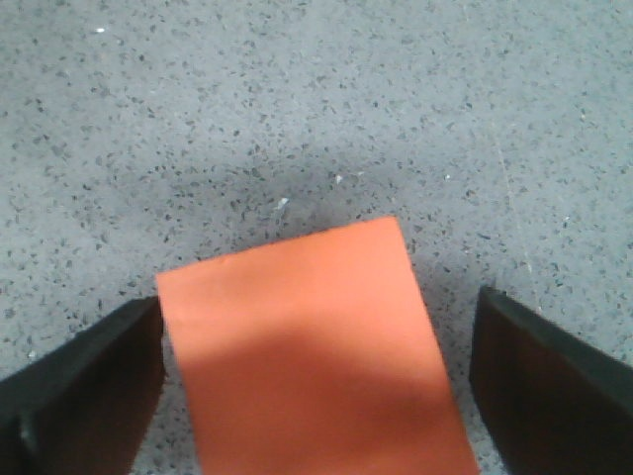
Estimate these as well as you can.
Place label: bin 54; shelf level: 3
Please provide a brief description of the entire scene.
A plain orange block rests on a grey, speckled surface. Two dark, blurred gripper fingers are visible in the lower part of the view, one on either side of the block.
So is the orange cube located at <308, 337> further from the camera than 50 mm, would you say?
yes
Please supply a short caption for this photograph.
Orange block between dark gripper fingers
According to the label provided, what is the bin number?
The bin number is 54.
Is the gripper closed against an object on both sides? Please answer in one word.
No
